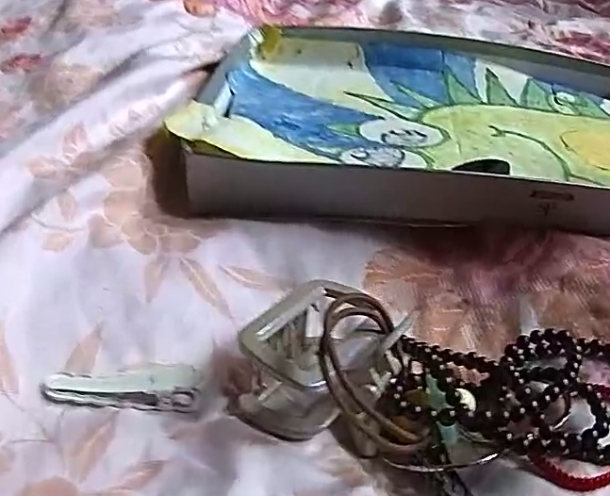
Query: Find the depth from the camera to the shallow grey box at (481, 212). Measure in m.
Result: ~0.283 m
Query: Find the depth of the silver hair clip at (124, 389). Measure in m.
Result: ~0.194 m
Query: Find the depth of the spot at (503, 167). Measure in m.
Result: ~0.323 m
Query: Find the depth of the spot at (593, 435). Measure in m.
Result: ~0.161 m
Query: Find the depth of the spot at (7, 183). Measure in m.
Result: ~0.259 m
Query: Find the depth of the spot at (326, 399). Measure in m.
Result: ~0.193 m
